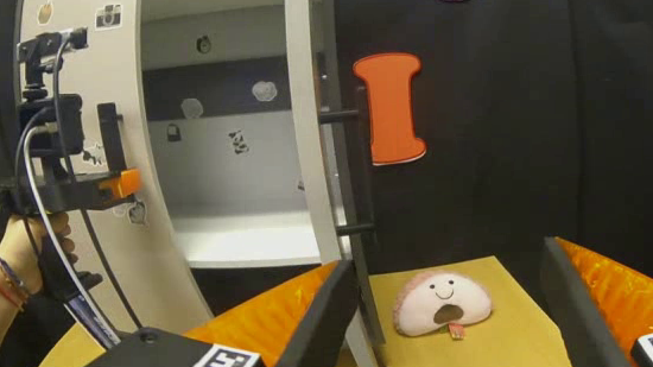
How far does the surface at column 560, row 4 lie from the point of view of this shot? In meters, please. 0.740 meters.
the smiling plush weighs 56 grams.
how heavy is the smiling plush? the smiling plush weighs 56 grams.
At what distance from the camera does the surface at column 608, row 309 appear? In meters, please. Maybe 0.085 meters.
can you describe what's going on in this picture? a gripper with orange fingers is facing a pale pink smiling plush on a yellow surface, with a white cabinet standing open to the left. a hand on the far left is holding another device with orange and black parts, and a red-orange letter i shape hangs against the black backdrop. there are little stickers on the cabinet and its door.
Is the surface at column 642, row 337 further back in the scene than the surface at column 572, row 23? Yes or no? No
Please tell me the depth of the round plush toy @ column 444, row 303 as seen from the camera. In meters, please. It's about 0.737 meters away.
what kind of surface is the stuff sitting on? a flat yellow surface
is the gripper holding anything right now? no, nothing between its fingers
